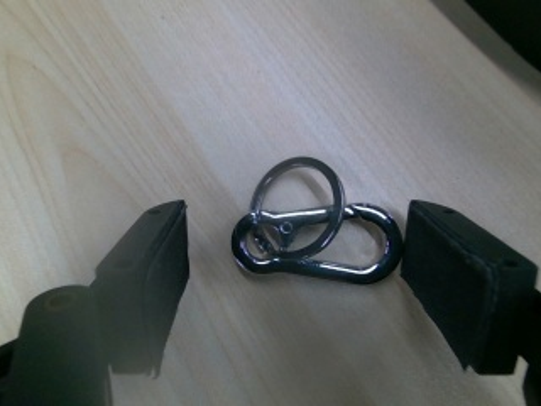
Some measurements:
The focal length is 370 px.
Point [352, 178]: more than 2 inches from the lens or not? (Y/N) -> Y
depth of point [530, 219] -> 4.3 inches
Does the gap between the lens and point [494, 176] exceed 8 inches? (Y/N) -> N
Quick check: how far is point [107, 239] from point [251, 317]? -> 2.0 inches
